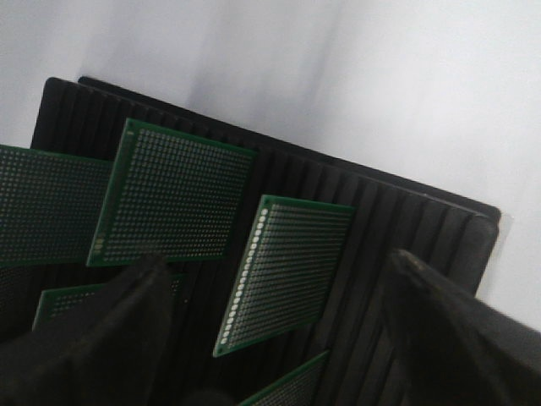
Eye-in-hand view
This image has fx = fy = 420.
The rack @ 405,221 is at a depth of 200 millimeters.
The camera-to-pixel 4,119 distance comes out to 296 millimeters.
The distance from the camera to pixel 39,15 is 297 millimeters.
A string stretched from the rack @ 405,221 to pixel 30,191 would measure 177 millimeters.
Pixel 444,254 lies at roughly 195 millimeters from the camera.
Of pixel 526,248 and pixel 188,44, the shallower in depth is pixel 526,248.
